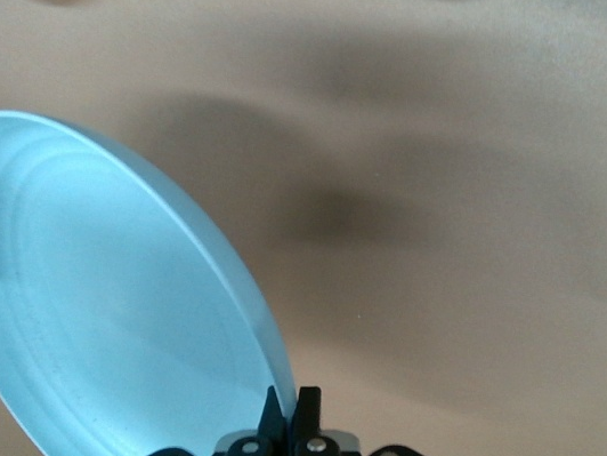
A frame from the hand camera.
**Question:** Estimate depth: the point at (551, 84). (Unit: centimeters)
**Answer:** 24.1 cm

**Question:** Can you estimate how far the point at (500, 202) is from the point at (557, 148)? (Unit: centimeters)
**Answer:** 4.5 cm

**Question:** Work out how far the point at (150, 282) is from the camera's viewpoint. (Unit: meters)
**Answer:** 0.173 m

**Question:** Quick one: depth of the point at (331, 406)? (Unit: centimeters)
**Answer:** 37.9 cm

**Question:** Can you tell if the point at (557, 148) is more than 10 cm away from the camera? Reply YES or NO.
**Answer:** YES

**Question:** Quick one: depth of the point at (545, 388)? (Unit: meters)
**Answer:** 0.308 m

